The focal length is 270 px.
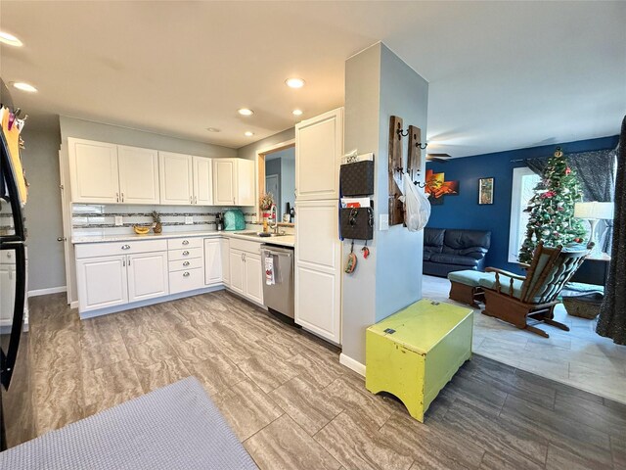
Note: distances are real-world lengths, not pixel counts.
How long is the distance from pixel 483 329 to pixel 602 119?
2965 mm

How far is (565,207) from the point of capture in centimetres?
396

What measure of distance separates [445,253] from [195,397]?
17.9 feet

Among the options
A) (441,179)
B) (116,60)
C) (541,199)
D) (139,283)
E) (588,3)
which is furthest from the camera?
(441,179)

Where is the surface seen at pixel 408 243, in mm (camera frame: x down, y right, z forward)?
(71, 816, 2299)

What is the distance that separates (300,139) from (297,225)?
2.64 feet

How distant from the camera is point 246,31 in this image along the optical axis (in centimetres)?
174

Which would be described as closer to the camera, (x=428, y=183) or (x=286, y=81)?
(x=286, y=81)

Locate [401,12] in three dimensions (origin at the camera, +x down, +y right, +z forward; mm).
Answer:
(-1293, 514, 1561)

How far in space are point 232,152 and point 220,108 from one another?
6.04 feet

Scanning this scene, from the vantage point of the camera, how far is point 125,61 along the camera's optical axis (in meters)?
2.05

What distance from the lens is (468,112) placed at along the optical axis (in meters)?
3.06

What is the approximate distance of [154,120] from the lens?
11.0ft

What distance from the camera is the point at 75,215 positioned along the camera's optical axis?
11.2ft

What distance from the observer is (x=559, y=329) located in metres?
2.88

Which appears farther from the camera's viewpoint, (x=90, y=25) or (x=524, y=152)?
(x=524, y=152)

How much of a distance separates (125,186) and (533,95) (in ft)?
15.4

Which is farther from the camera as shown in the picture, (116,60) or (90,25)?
(116,60)

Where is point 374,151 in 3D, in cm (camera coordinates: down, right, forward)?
(-59, 43, 189)

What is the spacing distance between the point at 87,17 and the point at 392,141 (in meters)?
2.06

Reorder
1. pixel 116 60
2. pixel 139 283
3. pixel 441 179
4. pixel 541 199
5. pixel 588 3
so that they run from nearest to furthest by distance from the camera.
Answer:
pixel 588 3, pixel 116 60, pixel 139 283, pixel 541 199, pixel 441 179

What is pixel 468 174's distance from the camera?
17.9 ft

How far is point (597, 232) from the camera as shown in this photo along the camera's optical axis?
4.08m
